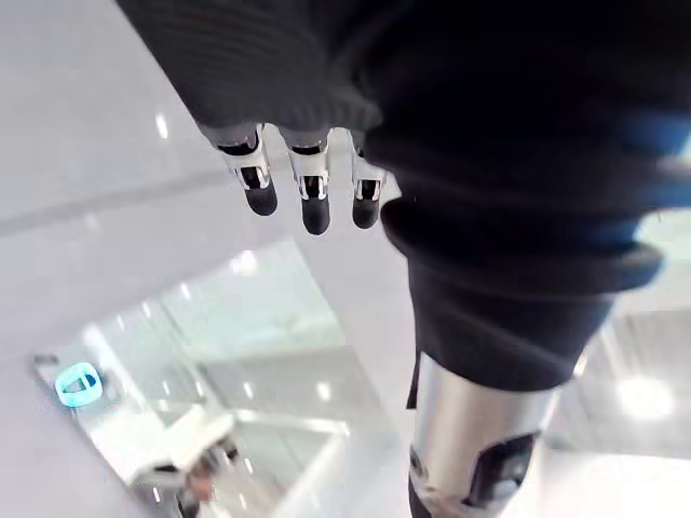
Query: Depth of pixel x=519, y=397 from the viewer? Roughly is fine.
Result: It's roughly 7 centimeters from the lens.
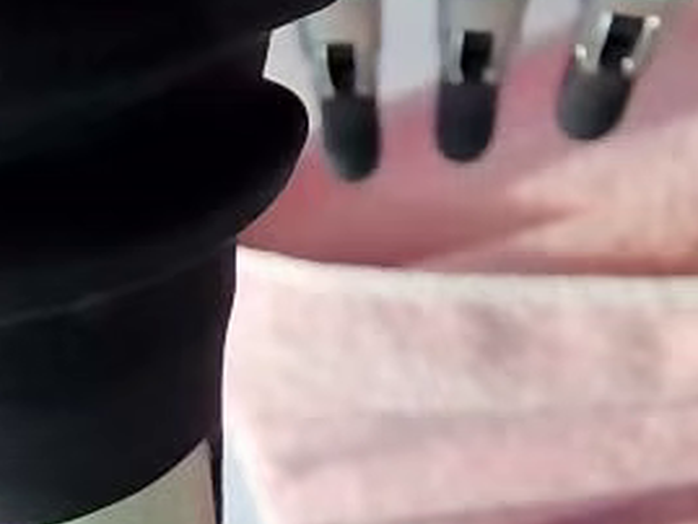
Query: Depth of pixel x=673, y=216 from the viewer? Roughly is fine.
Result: It's roughly 24 centimeters from the lens.
